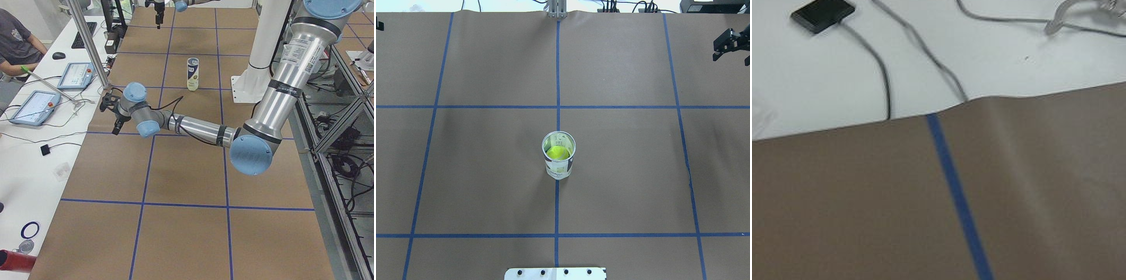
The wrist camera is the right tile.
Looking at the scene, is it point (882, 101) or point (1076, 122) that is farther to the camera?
point (882, 101)

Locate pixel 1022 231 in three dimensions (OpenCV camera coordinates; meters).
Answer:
(0.064, 0.070, 0.402)

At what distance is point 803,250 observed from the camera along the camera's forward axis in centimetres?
38.3

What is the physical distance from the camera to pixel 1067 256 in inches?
15.43

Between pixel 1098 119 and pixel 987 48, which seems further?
pixel 987 48

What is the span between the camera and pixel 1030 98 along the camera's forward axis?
1.573ft

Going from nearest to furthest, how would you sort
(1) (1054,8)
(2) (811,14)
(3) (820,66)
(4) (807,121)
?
1. (4) (807,121)
2. (3) (820,66)
3. (2) (811,14)
4. (1) (1054,8)

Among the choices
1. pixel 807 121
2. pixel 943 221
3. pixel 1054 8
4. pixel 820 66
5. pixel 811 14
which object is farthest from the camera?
pixel 1054 8

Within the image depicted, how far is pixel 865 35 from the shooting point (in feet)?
2.061

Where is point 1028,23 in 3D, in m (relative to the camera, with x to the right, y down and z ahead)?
(0.115, -0.150, 0.661)

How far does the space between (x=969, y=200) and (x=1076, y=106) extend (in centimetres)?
14.2

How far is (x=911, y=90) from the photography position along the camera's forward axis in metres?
0.583

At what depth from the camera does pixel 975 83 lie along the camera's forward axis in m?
0.596

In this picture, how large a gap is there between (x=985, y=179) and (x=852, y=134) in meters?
0.117

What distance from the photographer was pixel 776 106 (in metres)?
0.558

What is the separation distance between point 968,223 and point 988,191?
3.2cm

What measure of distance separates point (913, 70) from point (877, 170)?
0.671 ft

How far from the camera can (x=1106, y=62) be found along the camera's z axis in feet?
2.060

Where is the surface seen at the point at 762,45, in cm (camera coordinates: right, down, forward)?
(-20.3, -10.9, 60.9)

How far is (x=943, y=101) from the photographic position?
575mm

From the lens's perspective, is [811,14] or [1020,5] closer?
[811,14]

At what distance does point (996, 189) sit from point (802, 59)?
0.983ft

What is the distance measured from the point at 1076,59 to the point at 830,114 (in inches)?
11.78
